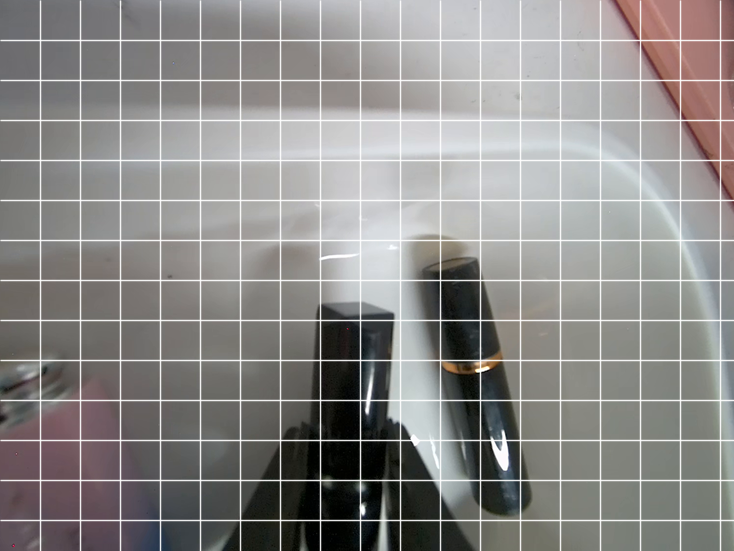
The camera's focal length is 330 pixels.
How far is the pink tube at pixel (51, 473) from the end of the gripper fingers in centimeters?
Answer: It's 6.6 cm.
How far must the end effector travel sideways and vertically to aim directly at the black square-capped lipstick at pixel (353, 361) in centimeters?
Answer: 0.1 cm right and 3.5 cm up, then it's aligned.
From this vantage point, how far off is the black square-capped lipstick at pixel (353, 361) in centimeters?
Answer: Depth: 7.2 cm.
